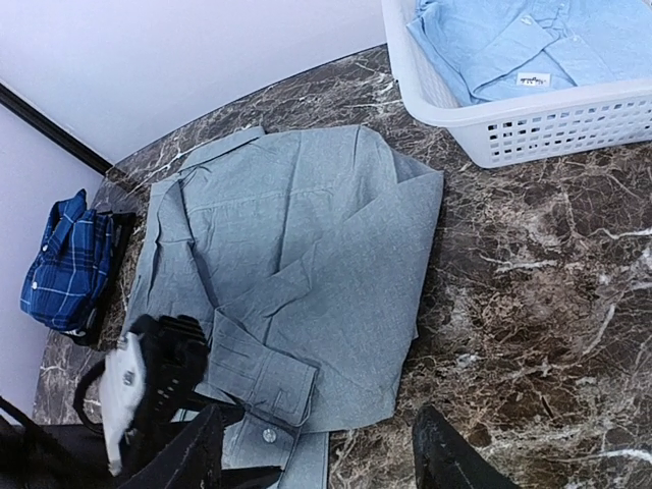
Range to the point at (287,210) (centimeters)? Format: JSON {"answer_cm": 36.5}
Range to the point at (542,277) (centimeters)? Format: JSON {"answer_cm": 21.5}
Range to the point at (173,142) (centimeters)? Format: JSON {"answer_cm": 61.2}
Range to the point at (233,219) (centimeters)? Format: JSON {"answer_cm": 39.8}
Range to the point at (378,430) (centimeters)? Format: JSON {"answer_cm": 22.7}
Range to the point at (201,472) (centimeters)? Format: JSON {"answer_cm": 7.3}
What's the depth to the point at (391,403) (centimeters)? Format: JSON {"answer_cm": 22.4}
